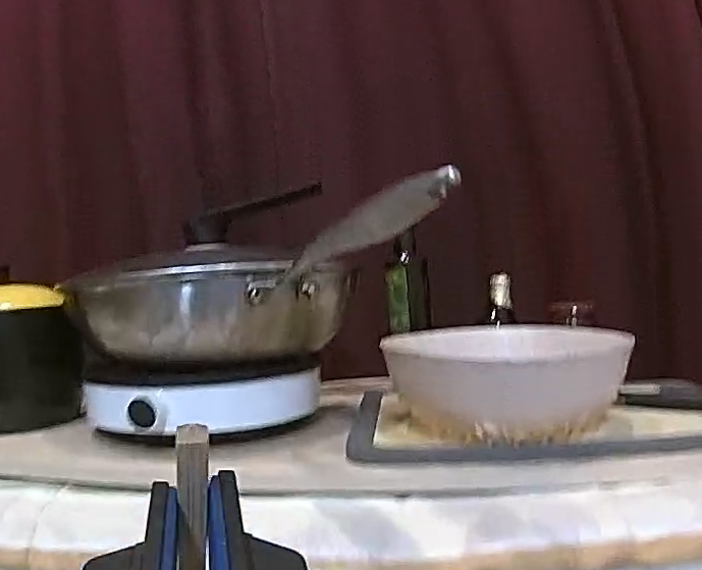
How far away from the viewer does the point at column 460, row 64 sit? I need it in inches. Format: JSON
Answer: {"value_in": 35.9}
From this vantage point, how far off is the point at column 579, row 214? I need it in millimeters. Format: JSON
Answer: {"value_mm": 900}
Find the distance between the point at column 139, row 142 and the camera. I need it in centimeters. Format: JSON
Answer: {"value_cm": 94.0}
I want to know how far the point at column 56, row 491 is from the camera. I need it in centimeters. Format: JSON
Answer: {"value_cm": 47.9}
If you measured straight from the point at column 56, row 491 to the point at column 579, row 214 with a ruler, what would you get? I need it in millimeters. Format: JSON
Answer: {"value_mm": 789}
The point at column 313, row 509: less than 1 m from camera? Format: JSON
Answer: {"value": true}
